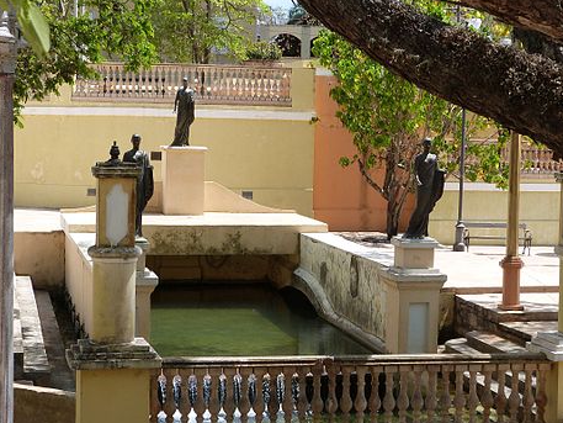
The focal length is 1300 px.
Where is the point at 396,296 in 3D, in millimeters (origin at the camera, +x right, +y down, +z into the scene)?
(1386, 1028, 15668)

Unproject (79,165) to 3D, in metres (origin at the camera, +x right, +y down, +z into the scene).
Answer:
(-4.58, -1.03, 29.60)

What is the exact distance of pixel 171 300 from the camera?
2311 centimetres

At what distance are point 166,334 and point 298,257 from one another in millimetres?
4413

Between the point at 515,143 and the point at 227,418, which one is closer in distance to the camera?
the point at 227,418

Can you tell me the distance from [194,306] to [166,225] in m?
1.53

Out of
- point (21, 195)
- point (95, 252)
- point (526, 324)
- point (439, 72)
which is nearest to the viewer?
point (439, 72)

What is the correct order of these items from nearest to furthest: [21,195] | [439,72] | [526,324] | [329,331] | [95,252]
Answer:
1. [439,72]
2. [95,252]
3. [526,324]
4. [329,331]
5. [21,195]

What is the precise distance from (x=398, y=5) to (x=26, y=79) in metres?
12.7

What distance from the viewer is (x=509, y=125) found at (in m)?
4.61

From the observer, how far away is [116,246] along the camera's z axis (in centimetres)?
990

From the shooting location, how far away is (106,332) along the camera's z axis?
391 inches

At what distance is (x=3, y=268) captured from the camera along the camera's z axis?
7.25 meters

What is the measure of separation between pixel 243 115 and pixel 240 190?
173cm

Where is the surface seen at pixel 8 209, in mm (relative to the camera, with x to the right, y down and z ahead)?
(-1518, -13, 7249)

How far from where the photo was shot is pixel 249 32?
4944 cm

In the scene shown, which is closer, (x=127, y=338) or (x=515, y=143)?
(x=127, y=338)

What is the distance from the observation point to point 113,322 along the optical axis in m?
9.91

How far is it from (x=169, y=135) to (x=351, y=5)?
2399cm

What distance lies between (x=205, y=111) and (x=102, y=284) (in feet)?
65.5

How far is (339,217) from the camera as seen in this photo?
30.0 metres

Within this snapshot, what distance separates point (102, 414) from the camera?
393 inches

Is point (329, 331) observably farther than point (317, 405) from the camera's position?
Yes
